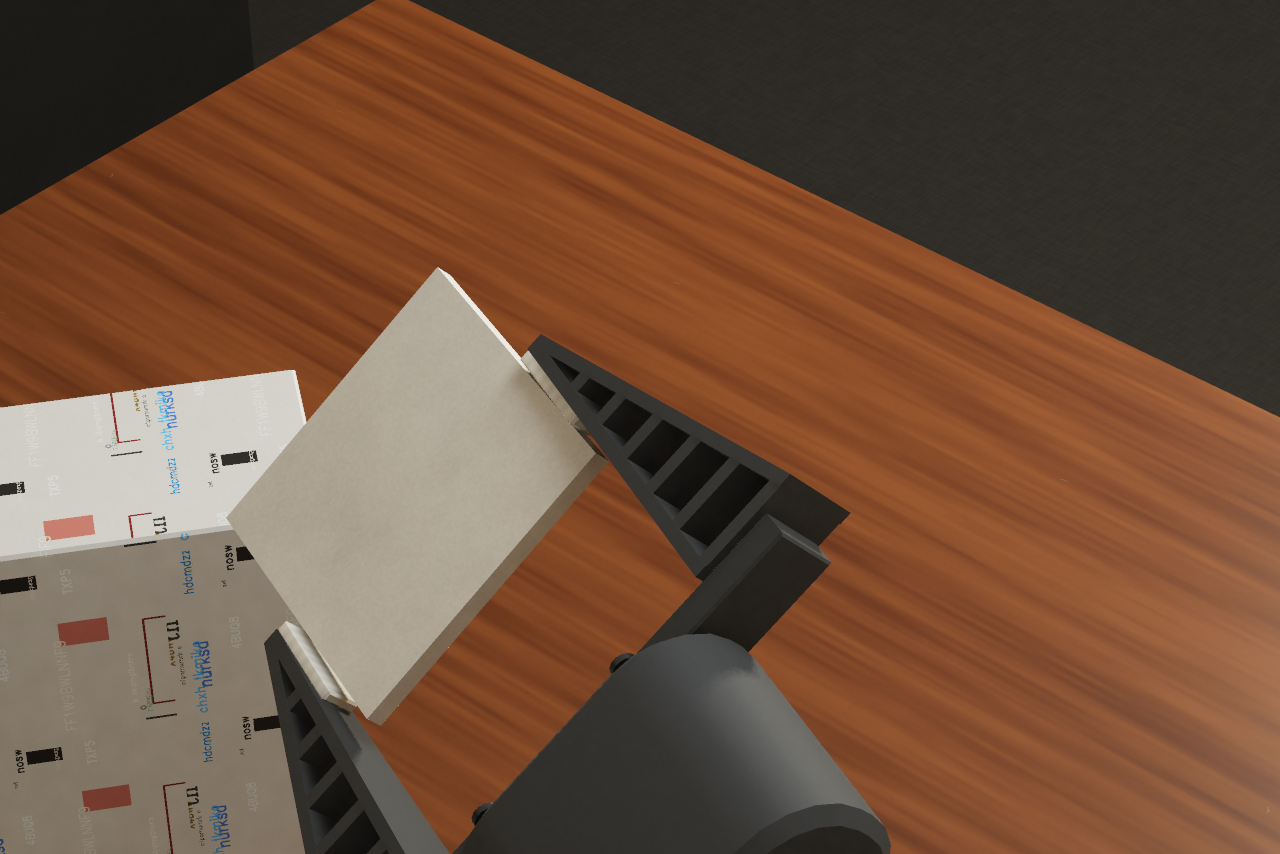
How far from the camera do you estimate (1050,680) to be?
1007mm

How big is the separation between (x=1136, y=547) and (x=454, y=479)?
483mm

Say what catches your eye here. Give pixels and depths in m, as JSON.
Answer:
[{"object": "tile", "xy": [413, 494], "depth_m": 0.614}]

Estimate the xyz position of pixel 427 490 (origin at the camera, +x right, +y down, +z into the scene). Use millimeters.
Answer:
(-38, 11, 612)

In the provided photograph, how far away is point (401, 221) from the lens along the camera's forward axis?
1190mm

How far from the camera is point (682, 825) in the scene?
0.527 metres

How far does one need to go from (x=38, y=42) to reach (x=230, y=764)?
1.580 meters

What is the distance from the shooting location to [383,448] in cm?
62.3

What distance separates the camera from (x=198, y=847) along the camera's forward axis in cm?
79.6

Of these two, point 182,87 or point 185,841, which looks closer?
point 185,841

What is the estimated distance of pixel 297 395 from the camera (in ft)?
2.542

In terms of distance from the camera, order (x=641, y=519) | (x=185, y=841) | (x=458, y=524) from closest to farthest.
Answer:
(x=458, y=524)
(x=185, y=841)
(x=641, y=519)

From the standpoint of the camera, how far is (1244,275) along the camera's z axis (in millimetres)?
2558

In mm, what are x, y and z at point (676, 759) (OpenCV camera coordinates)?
(6, 52, 533)

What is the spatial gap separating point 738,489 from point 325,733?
9.0cm

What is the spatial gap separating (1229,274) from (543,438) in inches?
79.36

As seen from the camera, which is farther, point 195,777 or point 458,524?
point 195,777

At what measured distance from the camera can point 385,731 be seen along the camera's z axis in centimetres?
99.0
